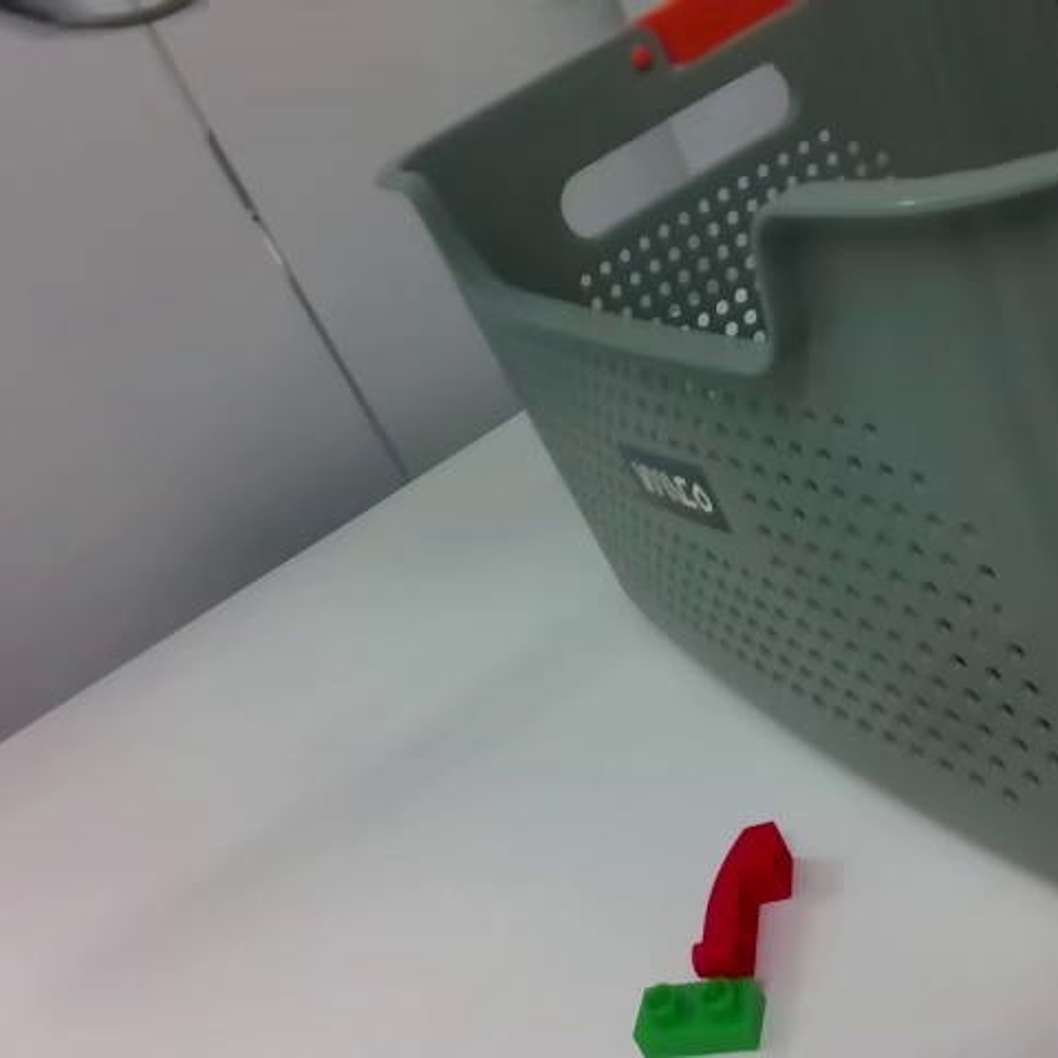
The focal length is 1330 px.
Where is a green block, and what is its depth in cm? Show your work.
Location: (708, 1015)
Edge pixels: (637, 1022), (764, 1012)
Apparent size = sqrt((764 - 637)**2 + (1022 - 1012)**2) = 127 px
Real size ~ 3.4 cm
Distance = focal length * real size / apparent size = 1330 * 3.4 / 127 = 35.6 cm
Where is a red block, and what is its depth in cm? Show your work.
Location: (757, 871)
Edge pixels: (711, 977), (777, 832)
Apparent size = sqrt((777 - 711)**2 + (977 - 832)**2) = 159 px
Real size ~ 4.4 cm
Distance = focal length * real size / apparent size = 1330 * 4.4 / 159 = 36.8 cm
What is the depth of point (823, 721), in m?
0.392
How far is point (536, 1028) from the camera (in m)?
0.380
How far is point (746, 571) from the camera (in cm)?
37.5
